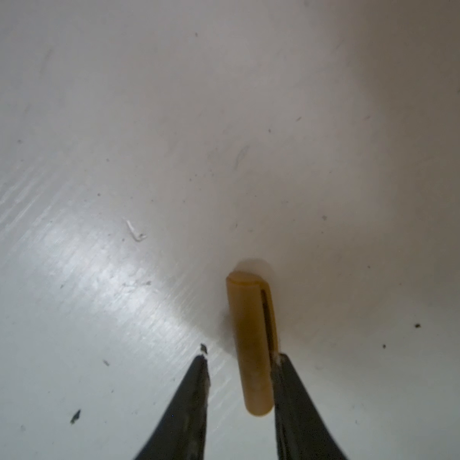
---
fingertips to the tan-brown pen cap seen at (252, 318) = 18 millimetres
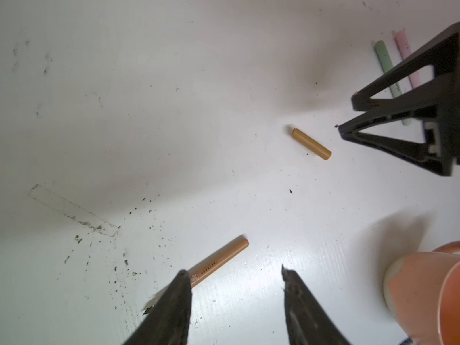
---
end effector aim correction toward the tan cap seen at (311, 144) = 100 millimetres right, 3 millimetres up
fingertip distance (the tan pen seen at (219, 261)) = 133 millimetres
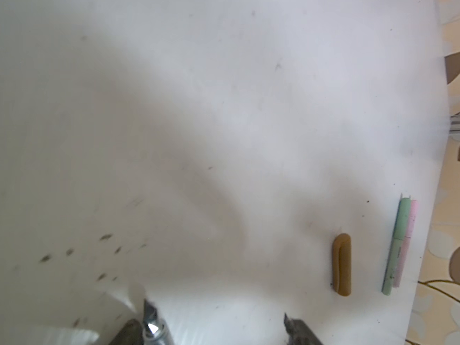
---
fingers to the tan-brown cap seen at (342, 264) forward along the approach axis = 105 millimetres
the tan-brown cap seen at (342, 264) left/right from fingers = 117 millimetres right
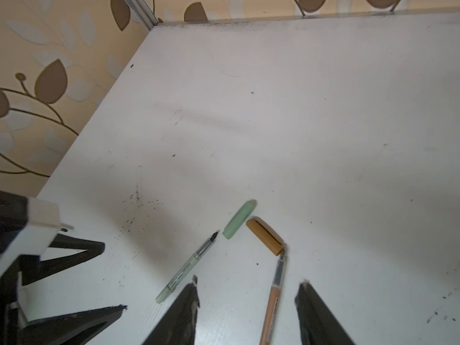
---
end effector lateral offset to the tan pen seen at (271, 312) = 29 millimetres right
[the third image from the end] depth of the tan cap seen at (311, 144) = 258 millimetres
